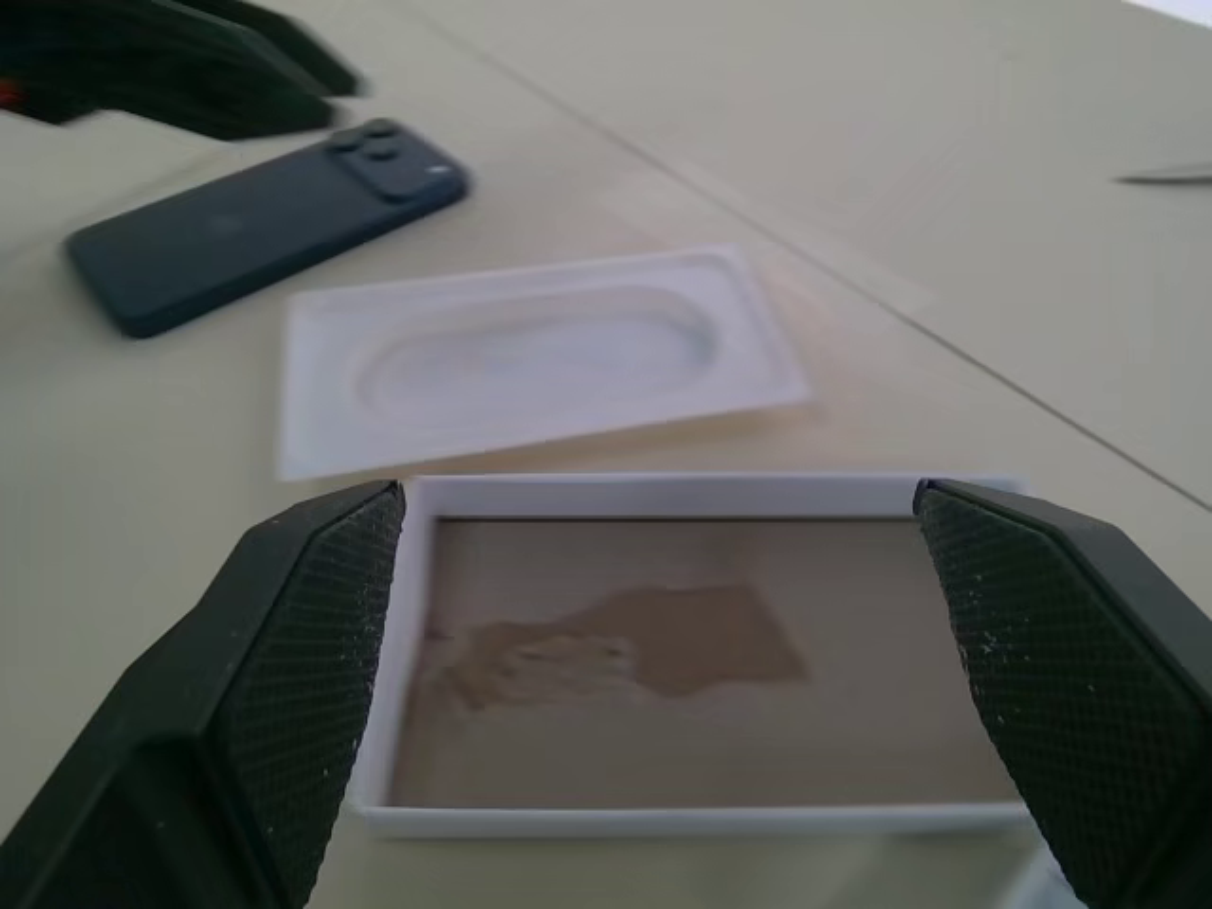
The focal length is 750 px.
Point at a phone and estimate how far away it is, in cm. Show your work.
Pixel: (258, 226)
Edges: (90, 294), (443, 152)
Size in the image = √((443 − 90)² + (294 − 152)²) = 380 px
Real size ≈ 16.2 cm
Depth = focal length × real size / size in the image = 750 × 16.2 / 380 = 32.0 cm
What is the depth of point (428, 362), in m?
0.274
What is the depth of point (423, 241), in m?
0.327
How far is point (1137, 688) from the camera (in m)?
0.061
